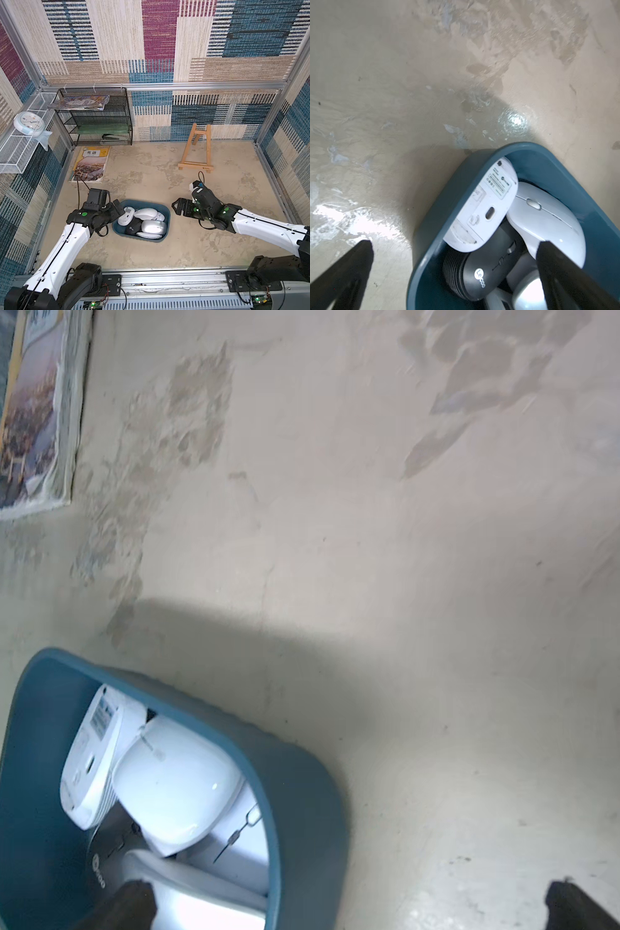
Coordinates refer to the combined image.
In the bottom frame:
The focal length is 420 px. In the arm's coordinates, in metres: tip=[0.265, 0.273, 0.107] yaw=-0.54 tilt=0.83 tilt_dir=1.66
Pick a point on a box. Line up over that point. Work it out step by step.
Box: pixel (308, 819)
Going straight down, the gripper lands at: (477, 839)
Error right in the picture ~ -0.056 m
Error up in the picture ~ 0.007 m
Picture right, in the arm's axes = (cos(yaw), sin(yaw)) = (cos(-0.54), sin(-0.54)) = (0.858, -0.514)
Picture up, in the arm's axes = (-sin(yaw), cos(yaw)) = (0.514, 0.858)
Move = error right * picture right + error up * picture up = -0.056 * (0.858, -0.514) + 0.007 * (0.514, 0.858) = (-0.044, 0.035) m
Target = tip + move = (0.265, 0.273) + (-0.044, 0.035) = (0.221, 0.308) m
Length of the move = sqrt((-0.044)**2 + 0.035**2) = 0.056 m
Lined up before moving (within 0.02 m)? 0.056 >= 0.02, so no
